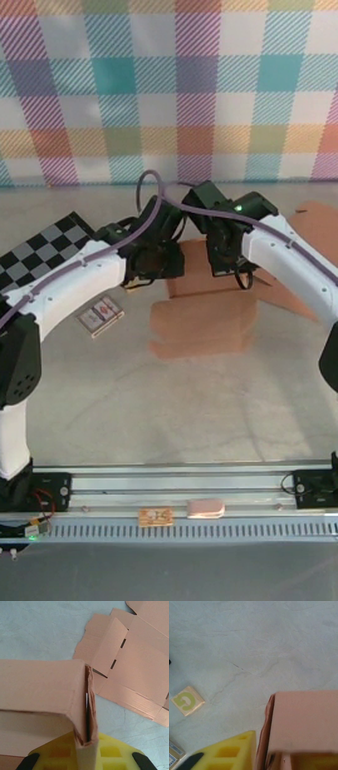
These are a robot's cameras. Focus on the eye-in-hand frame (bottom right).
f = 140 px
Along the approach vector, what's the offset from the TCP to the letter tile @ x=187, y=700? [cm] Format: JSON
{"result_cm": 9.1}

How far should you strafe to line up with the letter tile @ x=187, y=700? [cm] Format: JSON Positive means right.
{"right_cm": -11.5}

